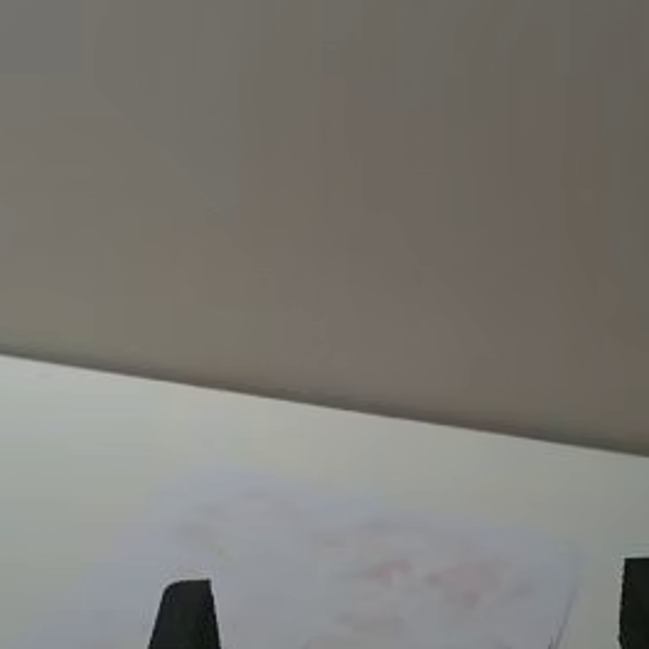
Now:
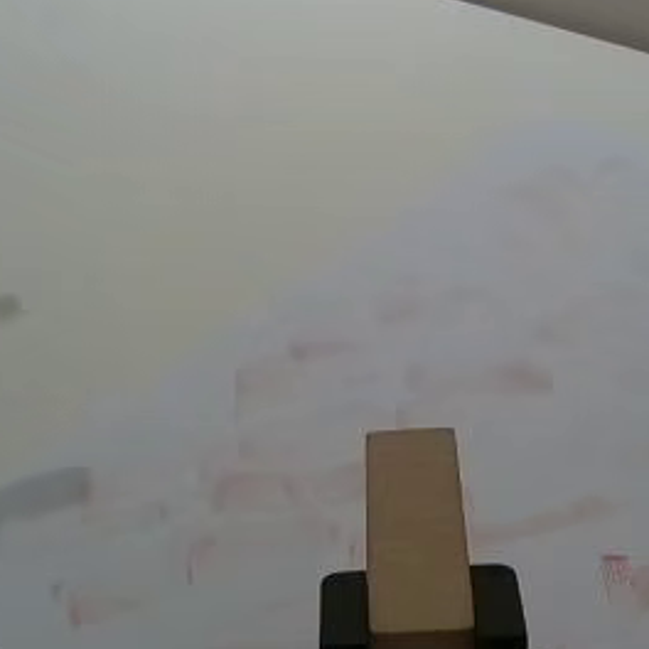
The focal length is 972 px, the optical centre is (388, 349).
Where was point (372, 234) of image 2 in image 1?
[71, 583]
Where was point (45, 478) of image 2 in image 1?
out of view
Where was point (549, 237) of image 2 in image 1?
[210, 560]
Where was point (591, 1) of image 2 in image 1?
[235, 368]
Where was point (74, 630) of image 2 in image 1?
out of view
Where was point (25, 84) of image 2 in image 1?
out of view
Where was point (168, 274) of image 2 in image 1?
out of view
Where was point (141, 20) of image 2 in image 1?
out of view
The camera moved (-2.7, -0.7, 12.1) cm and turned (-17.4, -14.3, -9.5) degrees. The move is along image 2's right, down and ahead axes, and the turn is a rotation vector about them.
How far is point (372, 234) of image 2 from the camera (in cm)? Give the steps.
In image 1: (71, 583)
Lens distortion: small
With the camera's turn undone = (71, 583) rotated by (17.4, 14.3, 9.5) degrees = (320, 247)
Disparity in x = 320 - 372 = -52 px
Pixels from centre = 320 - 388 = -68 px
Depth = (focal length × move right - pixels from centre × move ahead) / disparity = (972 × (-2.7) - (-68) × 12.1) / (-52) = (-2624.4 - (-822.8)) / (-52) = -1801.6 / (-52) = 34.6 cm
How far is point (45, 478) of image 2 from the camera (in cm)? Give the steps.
In image 1: out of view, so can't triangulate
Depth by eye ≈ 26.2 cm
